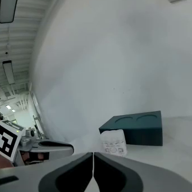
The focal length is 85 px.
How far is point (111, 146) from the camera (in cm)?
24.1
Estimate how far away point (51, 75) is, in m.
1.073
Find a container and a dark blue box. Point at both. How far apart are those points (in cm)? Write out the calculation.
Container: pixel (113, 142), depth: about 23.5 cm
Dark blue box: pixel (136, 128), depth: about 25.5 cm
Difference across the image: about 8.9 cm
Depth difference = 25.5 - 23.5 = 2.0 cm
Straight-line distance = sqrt(difference across the image^2 + depth difference^2) = sqrt(8.9^2 + 2.0^2) = 9.1 cm
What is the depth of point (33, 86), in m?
2.094
